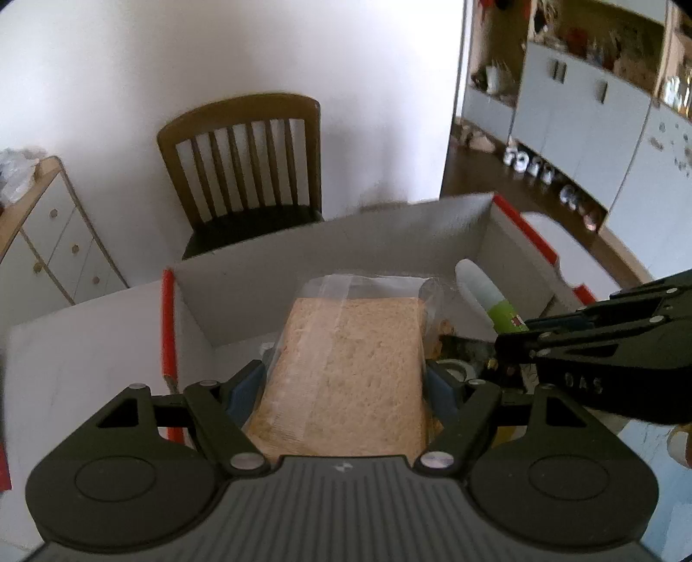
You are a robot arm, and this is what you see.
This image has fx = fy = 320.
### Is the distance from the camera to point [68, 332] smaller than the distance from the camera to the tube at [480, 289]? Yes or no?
no

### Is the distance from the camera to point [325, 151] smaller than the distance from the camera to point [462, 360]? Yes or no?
no

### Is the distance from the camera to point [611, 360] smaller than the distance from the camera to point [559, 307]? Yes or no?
yes

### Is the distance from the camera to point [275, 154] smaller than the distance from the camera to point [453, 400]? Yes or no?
no

